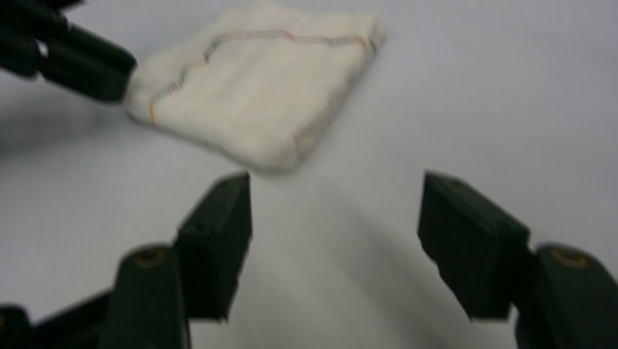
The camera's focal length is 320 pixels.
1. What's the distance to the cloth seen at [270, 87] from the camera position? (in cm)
Around 18.9cm.
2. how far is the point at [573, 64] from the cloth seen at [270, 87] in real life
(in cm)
Around 17.7cm.
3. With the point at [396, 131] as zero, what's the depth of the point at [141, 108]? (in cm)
Around 3.2cm.
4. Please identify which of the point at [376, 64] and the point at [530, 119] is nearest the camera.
The point at [530, 119].
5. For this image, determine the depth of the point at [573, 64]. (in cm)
Around 18.2cm.
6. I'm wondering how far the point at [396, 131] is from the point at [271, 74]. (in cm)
Around 8.3cm.
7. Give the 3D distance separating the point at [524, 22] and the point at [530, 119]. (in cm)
Around 9.3cm.
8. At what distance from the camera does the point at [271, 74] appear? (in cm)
Around 19.6cm.
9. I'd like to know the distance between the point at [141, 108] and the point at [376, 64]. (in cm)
Around 15.9cm.
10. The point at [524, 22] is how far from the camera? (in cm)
Around 21.2cm.
